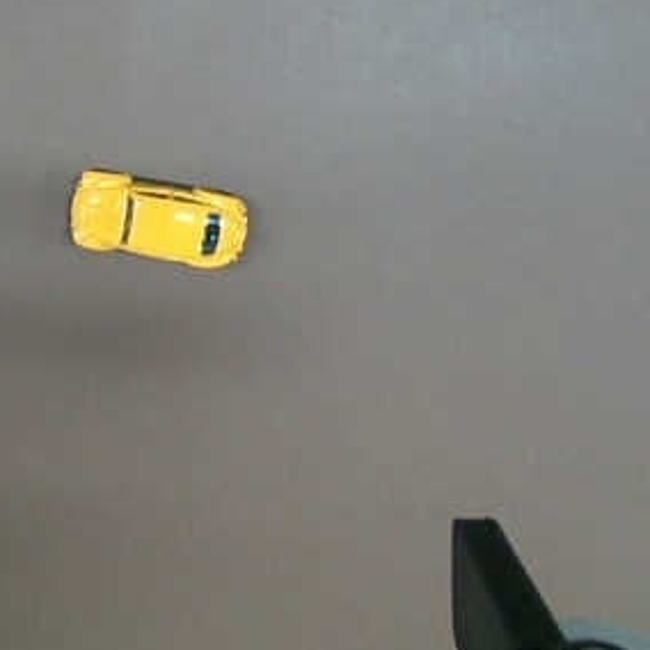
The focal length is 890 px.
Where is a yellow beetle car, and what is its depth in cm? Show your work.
Position in the image: (168, 220)
Opposite edges: (71, 205), (245, 234)
Size in pixels = sqrt((245 - 71)**2 + (234 - 205)**2) = 176 px
Actual size ~ 10.4 cm
Distance from the camera = focal length * actual size / size in pixels = 890 * 10.4 / 176 = 52.6 cm
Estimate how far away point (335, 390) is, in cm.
55.8
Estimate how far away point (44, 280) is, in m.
0.553
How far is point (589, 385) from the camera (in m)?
0.554
